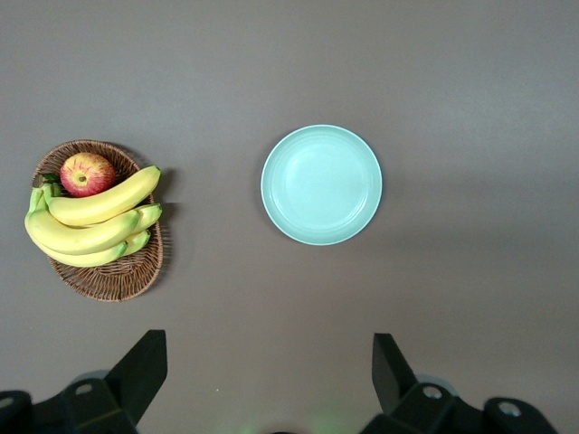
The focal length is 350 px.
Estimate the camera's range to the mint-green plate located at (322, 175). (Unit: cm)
Close to 59.2 cm.
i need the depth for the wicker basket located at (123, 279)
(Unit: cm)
62.9 cm or so.
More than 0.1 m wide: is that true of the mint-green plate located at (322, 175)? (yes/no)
Yes
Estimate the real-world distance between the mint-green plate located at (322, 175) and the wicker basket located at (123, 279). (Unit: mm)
Estimated: 401 mm.
